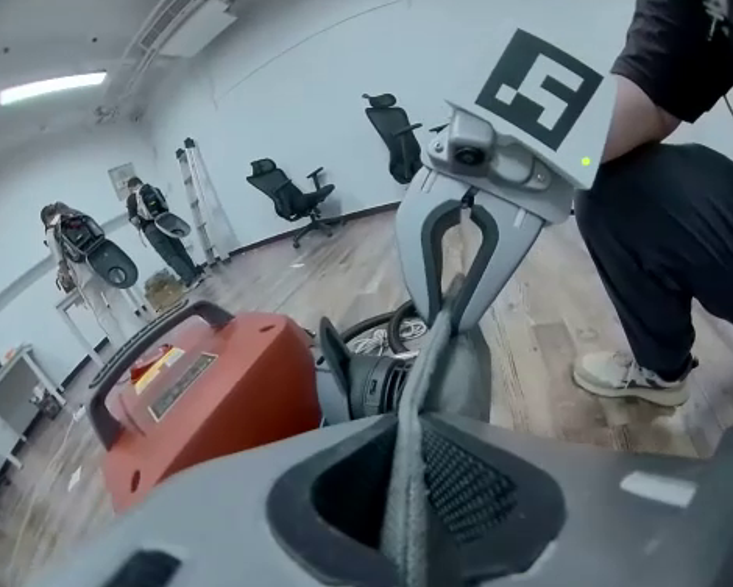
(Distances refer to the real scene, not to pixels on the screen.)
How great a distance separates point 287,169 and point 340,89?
43.79 inches

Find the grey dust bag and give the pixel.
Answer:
[454,377]

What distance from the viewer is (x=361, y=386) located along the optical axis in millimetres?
145

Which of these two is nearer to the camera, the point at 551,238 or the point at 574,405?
the point at 574,405

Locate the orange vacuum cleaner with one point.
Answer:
(198, 398)

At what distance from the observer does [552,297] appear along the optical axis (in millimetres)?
658

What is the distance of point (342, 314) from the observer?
101.2 centimetres

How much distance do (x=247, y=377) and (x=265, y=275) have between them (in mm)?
2025

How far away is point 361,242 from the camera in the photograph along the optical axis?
73.71 inches

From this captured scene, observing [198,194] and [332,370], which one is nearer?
[332,370]

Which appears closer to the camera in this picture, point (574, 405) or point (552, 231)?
point (574, 405)

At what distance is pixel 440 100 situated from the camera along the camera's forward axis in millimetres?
1835

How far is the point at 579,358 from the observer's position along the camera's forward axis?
1.346 feet

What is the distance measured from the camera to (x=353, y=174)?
8.281ft

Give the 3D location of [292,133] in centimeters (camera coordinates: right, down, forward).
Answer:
(-90.0, -184.9, 244.4)

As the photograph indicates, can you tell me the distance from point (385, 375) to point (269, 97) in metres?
3.370

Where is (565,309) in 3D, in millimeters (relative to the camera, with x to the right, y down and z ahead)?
(628, 49, 592)

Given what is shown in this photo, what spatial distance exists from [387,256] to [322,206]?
1806mm

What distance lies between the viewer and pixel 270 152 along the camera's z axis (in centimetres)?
264.0
